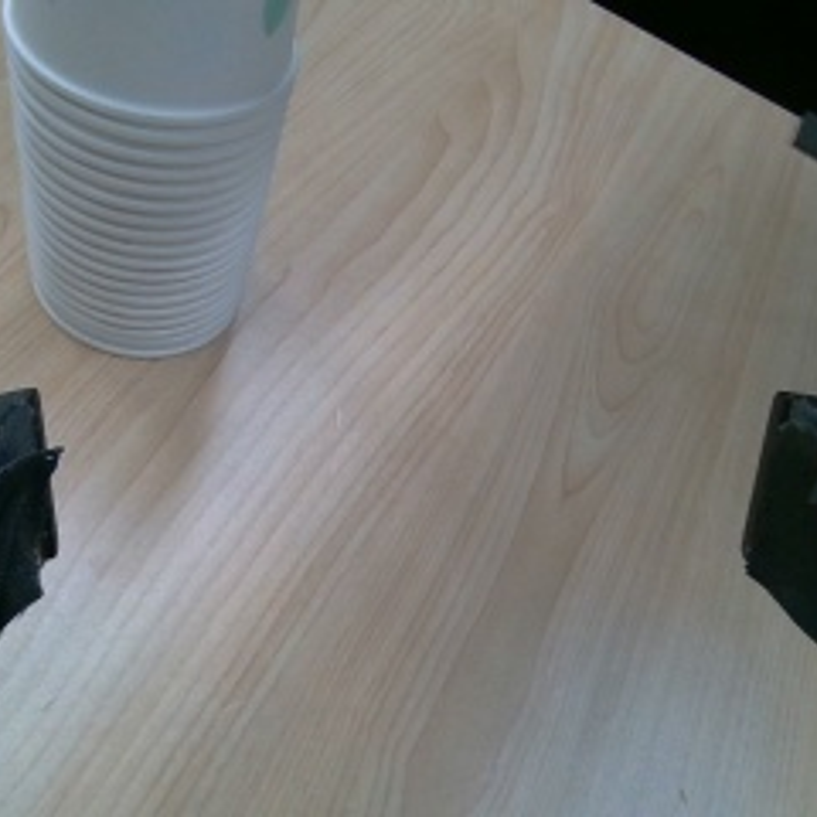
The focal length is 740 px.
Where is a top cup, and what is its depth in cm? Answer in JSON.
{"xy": [175, 59], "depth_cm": 15.9}
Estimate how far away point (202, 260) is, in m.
0.21
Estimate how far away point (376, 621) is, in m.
0.21
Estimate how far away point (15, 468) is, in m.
0.08
